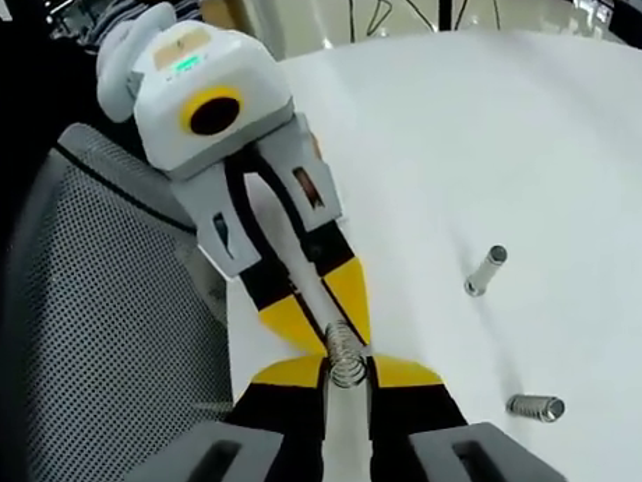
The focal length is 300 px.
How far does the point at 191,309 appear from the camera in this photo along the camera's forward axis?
0.764 ft

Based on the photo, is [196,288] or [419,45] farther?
[419,45]

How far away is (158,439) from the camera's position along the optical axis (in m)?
0.166

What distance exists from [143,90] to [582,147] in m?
0.390

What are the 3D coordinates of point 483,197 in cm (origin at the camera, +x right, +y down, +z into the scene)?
(14.0, -3.7, 22.7)

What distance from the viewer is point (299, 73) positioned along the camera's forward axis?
0.387 m

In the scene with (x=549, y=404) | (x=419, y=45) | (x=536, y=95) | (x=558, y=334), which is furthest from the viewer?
(x=419, y=45)

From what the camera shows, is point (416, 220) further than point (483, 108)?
No

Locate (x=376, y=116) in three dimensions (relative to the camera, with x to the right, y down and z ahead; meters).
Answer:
(0.060, -0.137, 0.303)

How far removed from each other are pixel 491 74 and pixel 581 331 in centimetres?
33.7

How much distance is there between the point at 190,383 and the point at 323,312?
0.417ft

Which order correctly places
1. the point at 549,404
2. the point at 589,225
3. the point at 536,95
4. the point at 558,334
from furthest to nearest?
the point at 536,95 → the point at 589,225 → the point at 558,334 → the point at 549,404

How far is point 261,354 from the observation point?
209mm

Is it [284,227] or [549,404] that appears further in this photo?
[284,227]

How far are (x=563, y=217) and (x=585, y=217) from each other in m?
0.029

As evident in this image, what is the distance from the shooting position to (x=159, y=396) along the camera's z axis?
0.593 feet

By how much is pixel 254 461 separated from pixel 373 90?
1.225 feet

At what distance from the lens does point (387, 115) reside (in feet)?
0.988

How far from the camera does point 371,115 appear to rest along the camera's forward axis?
0.305 meters

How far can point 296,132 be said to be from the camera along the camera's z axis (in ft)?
0.495

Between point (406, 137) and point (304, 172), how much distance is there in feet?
0.564

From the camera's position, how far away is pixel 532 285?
0.182 metres

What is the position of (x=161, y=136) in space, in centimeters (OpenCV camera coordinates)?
(-6.4, -4.0, 10.0)
